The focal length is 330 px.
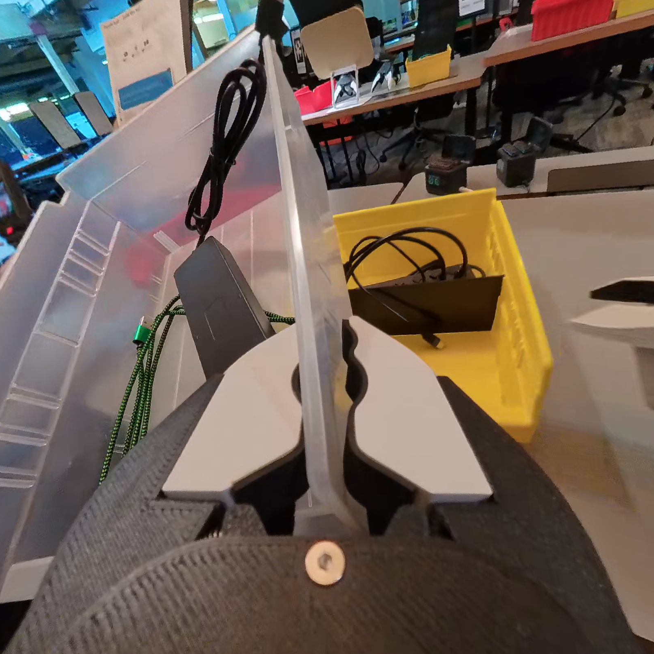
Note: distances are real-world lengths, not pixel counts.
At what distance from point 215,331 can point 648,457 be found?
0.327 m

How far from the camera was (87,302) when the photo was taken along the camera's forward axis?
0.255m

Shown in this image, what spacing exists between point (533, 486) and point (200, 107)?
0.998 feet

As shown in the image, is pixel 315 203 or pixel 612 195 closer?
pixel 315 203

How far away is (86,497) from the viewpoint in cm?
20.8

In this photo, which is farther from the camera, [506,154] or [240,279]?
[506,154]

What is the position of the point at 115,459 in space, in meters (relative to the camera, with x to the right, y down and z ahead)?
(-0.143, 0.090, 0.221)

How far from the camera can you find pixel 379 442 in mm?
73

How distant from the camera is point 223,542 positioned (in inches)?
2.03

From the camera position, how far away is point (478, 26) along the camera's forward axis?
2584mm

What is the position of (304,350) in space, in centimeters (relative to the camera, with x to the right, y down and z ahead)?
(-0.6, 0.7, 9.5)

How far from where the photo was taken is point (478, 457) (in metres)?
0.069

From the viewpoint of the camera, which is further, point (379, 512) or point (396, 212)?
point (396, 212)

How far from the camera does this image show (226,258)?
0.234 meters

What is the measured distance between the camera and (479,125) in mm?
2913

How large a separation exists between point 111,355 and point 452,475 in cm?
27.0

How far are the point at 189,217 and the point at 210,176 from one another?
0.139ft
